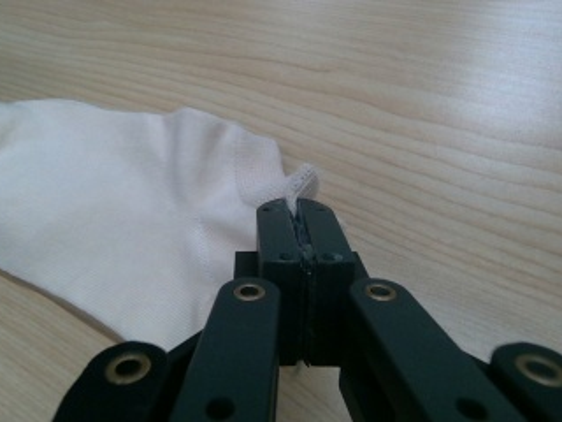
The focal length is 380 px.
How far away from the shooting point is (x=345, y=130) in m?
0.167

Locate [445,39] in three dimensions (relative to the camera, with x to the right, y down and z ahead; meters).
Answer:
(0.083, -0.087, 0.198)

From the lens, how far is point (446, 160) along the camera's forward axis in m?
0.155

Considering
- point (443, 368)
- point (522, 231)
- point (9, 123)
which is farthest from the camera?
point (9, 123)

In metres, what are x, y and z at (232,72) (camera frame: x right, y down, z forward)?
(-0.025, -0.071, 0.195)

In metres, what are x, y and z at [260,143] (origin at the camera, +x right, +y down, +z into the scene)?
(-0.008, -0.027, 0.151)

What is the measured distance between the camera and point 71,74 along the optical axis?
20.6 cm

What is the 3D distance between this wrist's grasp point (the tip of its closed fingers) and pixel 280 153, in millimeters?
56

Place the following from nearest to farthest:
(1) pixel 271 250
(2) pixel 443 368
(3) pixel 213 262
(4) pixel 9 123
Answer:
(2) pixel 443 368, (1) pixel 271 250, (3) pixel 213 262, (4) pixel 9 123

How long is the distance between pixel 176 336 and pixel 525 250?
116mm

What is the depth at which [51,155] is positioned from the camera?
156 mm

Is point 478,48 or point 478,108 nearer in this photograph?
point 478,108

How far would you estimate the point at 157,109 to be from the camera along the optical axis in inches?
7.23

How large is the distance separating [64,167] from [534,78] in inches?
8.23

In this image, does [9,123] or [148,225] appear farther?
[9,123]

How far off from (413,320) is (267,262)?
1.12 inches

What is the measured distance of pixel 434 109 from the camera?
171 millimetres

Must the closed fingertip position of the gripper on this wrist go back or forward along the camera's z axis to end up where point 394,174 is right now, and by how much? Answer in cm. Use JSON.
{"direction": "forward", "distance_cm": 4.0}

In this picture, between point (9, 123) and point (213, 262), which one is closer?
point (213, 262)

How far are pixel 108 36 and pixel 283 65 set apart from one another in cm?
11.4

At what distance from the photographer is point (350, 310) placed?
0.072m

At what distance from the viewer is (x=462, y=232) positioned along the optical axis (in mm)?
137

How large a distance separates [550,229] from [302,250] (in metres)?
0.101

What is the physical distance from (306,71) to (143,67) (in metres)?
0.089

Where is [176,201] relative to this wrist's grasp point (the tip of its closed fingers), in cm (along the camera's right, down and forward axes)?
(-3.9, -1.0, 1.7)

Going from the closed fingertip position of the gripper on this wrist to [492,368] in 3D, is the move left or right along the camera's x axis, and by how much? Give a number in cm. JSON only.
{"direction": "right", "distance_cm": 2.9}

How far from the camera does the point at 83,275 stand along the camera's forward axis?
0.117 meters
